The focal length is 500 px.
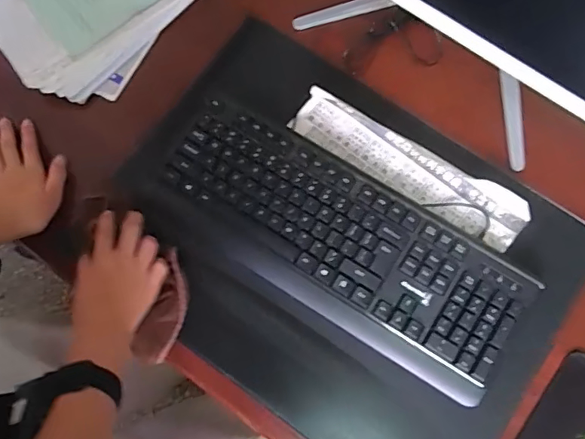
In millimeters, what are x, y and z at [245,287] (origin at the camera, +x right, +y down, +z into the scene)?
(-53, 77, 567)

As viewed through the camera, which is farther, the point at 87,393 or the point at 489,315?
the point at 489,315

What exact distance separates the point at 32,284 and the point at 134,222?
973 mm

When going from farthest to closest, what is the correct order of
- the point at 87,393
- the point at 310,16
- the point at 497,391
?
the point at 310,16
the point at 497,391
the point at 87,393

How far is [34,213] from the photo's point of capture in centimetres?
56.8

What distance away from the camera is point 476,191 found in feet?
1.874

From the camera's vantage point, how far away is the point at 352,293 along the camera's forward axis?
543mm

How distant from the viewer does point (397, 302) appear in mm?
537

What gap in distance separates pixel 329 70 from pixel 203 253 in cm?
27.4

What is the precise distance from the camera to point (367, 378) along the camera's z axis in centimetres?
54.6

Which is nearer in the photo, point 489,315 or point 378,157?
point 489,315

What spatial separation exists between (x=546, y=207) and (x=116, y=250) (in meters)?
0.488

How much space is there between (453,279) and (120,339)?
0.360 metres

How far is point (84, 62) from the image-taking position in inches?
24.52

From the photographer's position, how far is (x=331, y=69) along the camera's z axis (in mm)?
622

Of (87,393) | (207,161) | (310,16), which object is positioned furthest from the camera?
(310,16)

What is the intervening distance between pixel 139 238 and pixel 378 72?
1.158 ft

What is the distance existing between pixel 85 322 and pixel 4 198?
17.5cm

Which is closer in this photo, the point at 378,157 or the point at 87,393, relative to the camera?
the point at 87,393

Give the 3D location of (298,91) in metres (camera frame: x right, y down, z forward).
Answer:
(0.008, -0.159, 0.618)

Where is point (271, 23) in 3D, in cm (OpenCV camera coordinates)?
(-2.6, -25.5, 64.9)

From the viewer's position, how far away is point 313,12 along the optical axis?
643 millimetres

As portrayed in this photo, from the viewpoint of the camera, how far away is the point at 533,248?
1.791 feet
